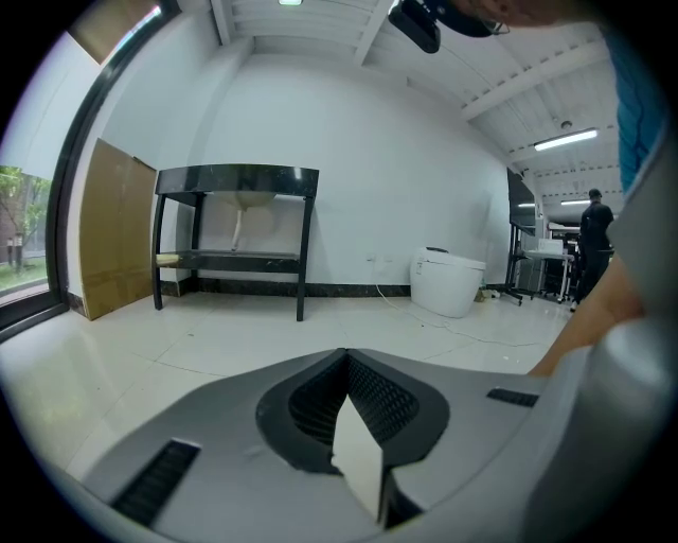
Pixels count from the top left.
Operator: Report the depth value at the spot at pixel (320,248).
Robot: About 139.8 cm from the camera.
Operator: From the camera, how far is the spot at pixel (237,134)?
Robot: Approximately 106.3 cm.
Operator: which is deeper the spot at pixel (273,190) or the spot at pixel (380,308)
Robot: The spot at pixel (380,308) is deeper.
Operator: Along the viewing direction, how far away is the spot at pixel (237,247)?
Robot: Somewhere near 122.0 cm.
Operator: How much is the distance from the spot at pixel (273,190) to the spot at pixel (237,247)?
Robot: Roughly 73.6 cm in a straight line.
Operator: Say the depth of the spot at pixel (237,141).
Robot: The spot at pixel (237,141) sits about 107.8 cm away.
